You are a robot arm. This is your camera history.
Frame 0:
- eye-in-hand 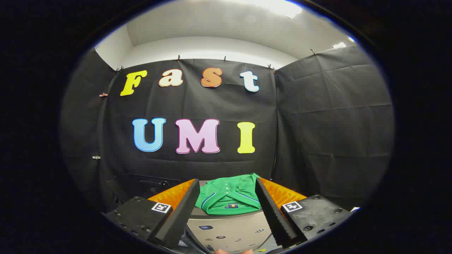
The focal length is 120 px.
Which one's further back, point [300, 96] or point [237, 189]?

Looks like point [300, 96].

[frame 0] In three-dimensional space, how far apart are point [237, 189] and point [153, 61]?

The distance is about 1584 mm.

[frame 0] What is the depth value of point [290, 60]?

About 1607 mm from the camera.

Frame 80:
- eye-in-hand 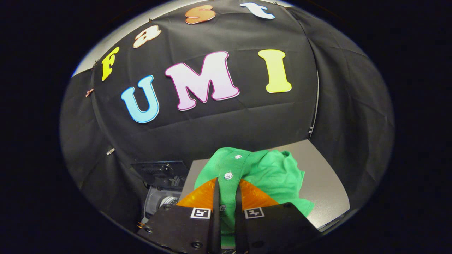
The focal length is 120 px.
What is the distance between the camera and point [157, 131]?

666 mm from the camera.

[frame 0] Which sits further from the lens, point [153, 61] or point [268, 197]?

My answer is point [153, 61].

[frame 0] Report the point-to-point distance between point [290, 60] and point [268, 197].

Around 2539 mm, point to point.

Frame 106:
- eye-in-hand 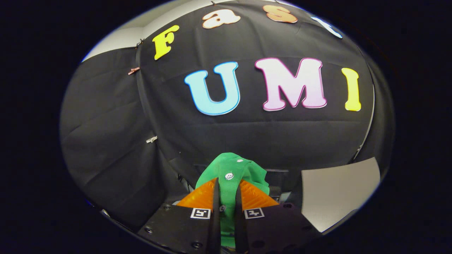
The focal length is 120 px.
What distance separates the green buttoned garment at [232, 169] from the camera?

It's 135 mm away.

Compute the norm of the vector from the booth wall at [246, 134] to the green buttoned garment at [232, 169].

roughly 540 mm

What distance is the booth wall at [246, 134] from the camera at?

Somewhere near 664 mm.

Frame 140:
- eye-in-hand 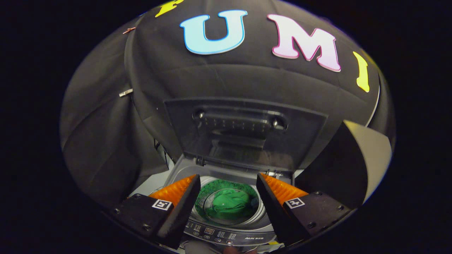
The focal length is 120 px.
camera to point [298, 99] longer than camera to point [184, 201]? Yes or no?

Yes

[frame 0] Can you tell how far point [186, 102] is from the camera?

Around 890 mm.

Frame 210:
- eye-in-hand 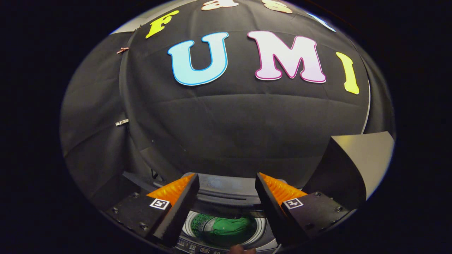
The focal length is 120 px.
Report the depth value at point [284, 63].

About 368 mm from the camera.

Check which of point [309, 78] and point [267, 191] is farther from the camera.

Point [309, 78] is further.

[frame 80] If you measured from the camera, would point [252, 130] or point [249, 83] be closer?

I'd say point [249, 83].

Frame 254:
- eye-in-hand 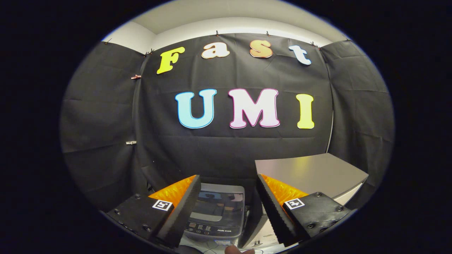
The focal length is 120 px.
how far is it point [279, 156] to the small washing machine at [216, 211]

I get 616 mm.

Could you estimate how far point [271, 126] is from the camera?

I'd estimate 759 mm.

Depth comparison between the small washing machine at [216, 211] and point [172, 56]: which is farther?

I'd go with point [172, 56].

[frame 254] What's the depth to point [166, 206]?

It's 60 mm away.

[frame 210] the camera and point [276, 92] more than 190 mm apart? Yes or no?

Yes

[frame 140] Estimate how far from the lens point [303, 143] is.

216 mm or so.

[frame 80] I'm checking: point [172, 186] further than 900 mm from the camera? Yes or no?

No

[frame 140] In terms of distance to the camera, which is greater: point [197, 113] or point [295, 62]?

That would be point [295, 62].

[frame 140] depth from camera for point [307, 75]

350 mm from the camera.

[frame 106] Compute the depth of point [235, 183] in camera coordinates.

Approximately 116 mm.

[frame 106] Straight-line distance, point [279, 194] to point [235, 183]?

Approximately 431 mm.

